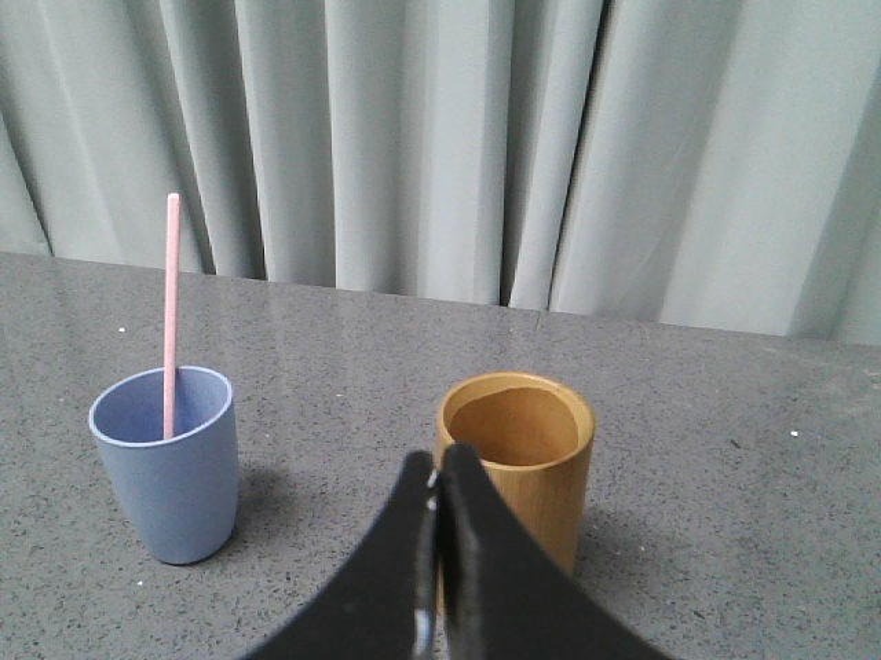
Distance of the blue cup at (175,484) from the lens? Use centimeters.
37.7 cm
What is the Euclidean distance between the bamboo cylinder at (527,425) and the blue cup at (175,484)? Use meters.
0.200 m
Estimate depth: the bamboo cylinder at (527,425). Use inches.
15.4 in
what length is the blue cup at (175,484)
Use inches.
4.7 in
